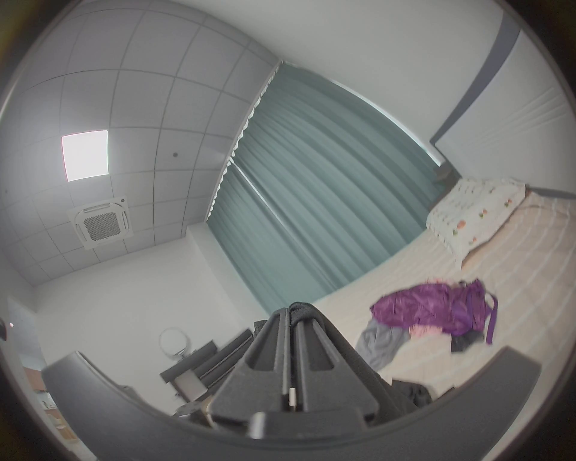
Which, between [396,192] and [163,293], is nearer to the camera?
[396,192]

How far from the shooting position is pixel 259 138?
1970 mm

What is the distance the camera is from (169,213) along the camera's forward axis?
2.356 m

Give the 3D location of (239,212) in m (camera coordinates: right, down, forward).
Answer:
(-0.815, -0.307, 2.549)

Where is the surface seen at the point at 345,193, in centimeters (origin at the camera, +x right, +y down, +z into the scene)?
(60.1, -38.3, 152.6)

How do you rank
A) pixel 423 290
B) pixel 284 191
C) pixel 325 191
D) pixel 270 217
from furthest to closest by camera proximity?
pixel 270 217 > pixel 284 191 > pixel 325 191 > pixel 423 290

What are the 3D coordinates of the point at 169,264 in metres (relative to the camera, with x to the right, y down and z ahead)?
(-2.369, 0.667, 2.618)

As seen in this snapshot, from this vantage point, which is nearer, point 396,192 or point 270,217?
point 396,192

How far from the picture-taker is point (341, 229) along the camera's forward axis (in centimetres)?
163.7

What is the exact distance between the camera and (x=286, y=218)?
6.622ft

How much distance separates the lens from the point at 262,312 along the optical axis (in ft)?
9.068

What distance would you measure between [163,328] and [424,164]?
13.388ft

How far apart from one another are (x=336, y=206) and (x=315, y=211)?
0.260 meters

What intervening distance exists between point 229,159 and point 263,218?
1.208m

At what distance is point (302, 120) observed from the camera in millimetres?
1565

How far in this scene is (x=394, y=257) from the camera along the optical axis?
107.9 centimetres

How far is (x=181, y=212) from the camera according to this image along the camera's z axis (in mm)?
2581

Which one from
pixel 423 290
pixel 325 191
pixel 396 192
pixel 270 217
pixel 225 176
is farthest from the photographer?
pixel 225 176

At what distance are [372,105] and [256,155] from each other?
1.572 metres

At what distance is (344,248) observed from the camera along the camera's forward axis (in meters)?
1.665

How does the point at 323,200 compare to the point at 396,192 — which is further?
the point at 323,200

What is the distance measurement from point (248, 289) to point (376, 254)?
239.4 centimetres

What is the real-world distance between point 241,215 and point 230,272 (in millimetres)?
1211
